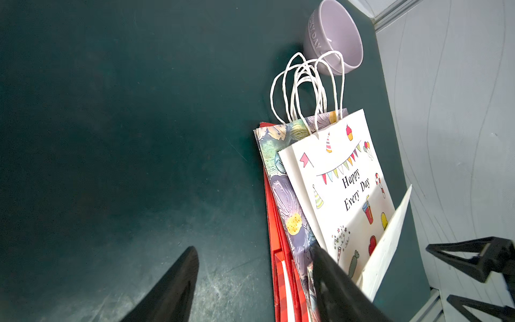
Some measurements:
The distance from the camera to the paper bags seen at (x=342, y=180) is 26.7 cm.
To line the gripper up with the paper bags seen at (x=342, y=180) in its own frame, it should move 13.0 cm to the right and 6.4 cm down.
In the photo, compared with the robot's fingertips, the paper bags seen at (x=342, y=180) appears higher.
